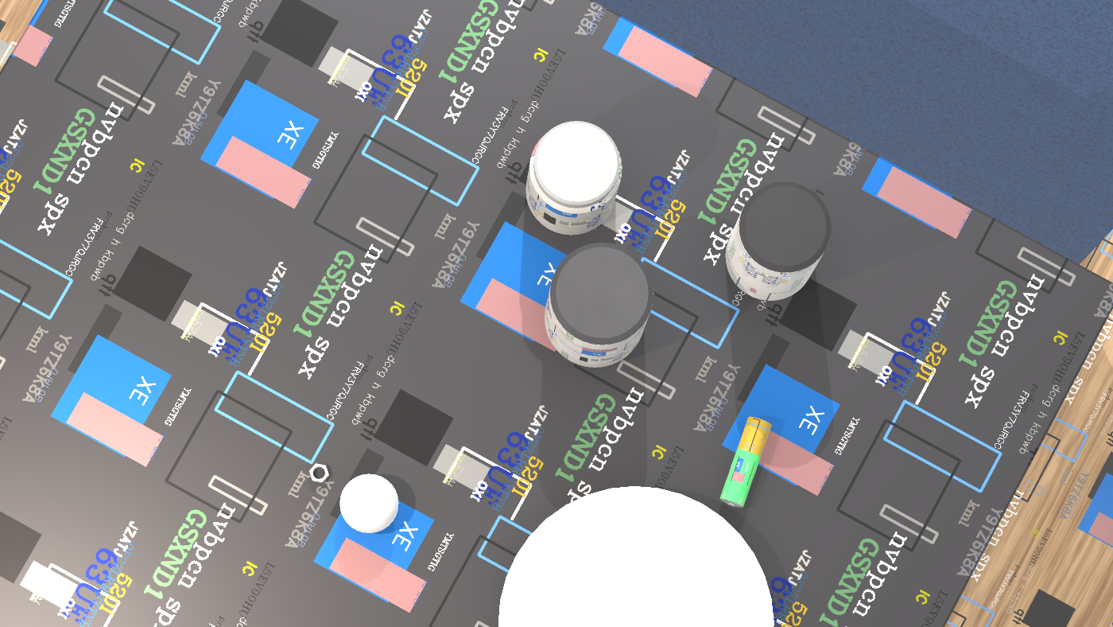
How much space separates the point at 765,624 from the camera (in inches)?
108.54

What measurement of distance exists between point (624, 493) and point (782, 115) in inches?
12.34

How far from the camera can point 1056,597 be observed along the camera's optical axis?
3.61 m

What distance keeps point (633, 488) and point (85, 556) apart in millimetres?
402

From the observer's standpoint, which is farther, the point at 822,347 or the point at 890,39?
the point at 890,39

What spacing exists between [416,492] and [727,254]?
11.37 inches

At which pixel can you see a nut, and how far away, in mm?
(316, 467), 2780 mm

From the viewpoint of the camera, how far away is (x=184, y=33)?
2.84 meters

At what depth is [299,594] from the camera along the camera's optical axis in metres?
2.77

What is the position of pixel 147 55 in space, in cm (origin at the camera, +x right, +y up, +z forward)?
(-30.5, 19.2, 283.4)

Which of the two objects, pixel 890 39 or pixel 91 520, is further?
pixel 890 39

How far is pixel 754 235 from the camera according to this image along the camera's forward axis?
8.872 feet

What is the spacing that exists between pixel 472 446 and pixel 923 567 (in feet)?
1.12

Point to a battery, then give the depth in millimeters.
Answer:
[746,461], 2781 millimeters

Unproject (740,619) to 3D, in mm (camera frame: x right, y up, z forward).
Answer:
(134, -223, 2766)

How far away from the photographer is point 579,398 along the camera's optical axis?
2802 mm

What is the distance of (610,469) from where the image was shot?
110.00 inches

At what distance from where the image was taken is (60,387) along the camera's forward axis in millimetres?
2788
